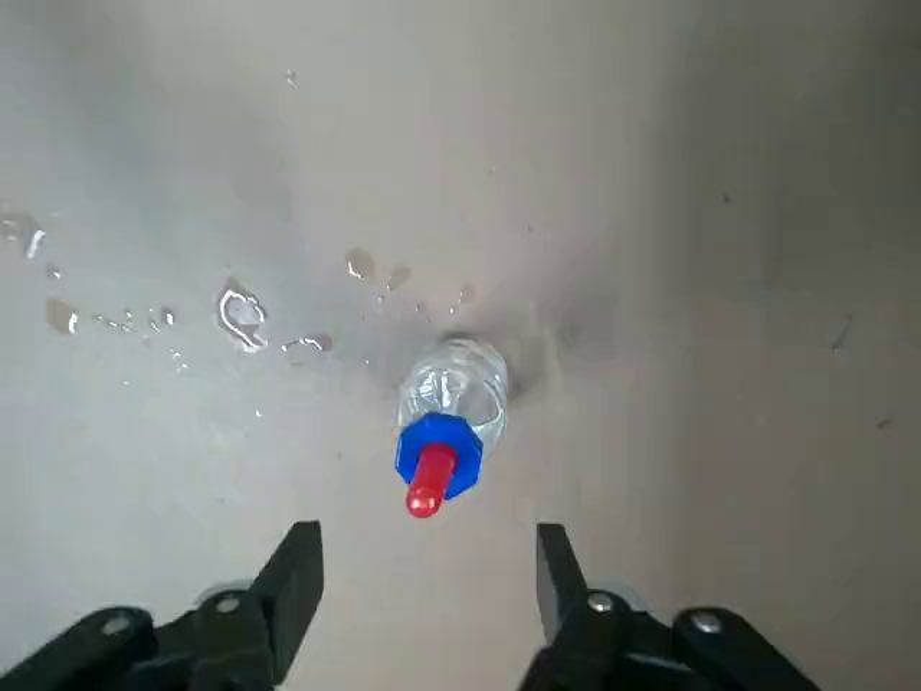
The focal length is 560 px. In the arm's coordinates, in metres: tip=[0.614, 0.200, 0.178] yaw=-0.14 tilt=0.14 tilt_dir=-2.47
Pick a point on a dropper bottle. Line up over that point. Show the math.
Dropper bottle: pixel (454, 392)
Going straight down, the gripper lands at: (458, 447)
Error right in the picture ≈ -0.006 m
Error up in the picture ≈ 0.011 m
Picture right, in the arm's axes = (cos(yaw), sin(yaw)) = (cos(-0.14), sin(-0.14)) = (0.990, -0.140)
Picture up, in the arm's axes = (-sin(yaw), cos(yaw)) = (0.140, 0.990)
Move = error right · picture right + error up · picture up = -0.006 · (0.990, -0.140) + 0.011 · (0.140, 0.990) = (-0.004, 0.012) m
Target = tip + move = (0.614, 0.200) + (-0.004, 0.012) = (0.610, 0.212) m
Distance to move = √((-0.004)² + 0.012²) = 0.013 m
Lined up already (within 0.02 m)? 0.013 < 0.02, so yes
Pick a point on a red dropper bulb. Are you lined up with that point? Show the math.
Red dropper bulb: pixel (430, 482)
Going straight down, the gripper lands at: (458, 447)
Error right in the picture ≈ -0.007 m
Error up in the picture ≈ -0.005 m
Picture right, in the arm's axes = (cos(yaw), sin(yaw)) = (cos(-0.14), sin(-0.14)) = (0.990, -0.140)
Picture up, in the arm's axes = (-sin(yaw), cos(yaw)) = (0.140, 0.990)
Move = error right · picture right + error up · picture up = -0.007 · (0.990, -0.140) + (-0.005) · (0.140, 0.990) = (-0.008, -0.004) m
Target = tip + move = (0.614, 0.200) + (-0.008, -0.004) = (0.606, 0.196) m
Distance to move = √((-0.008)² + (-0.004)²) = 0.009 m
Lined up (within 0.02 m)? 0.009 < 0.02, so yes
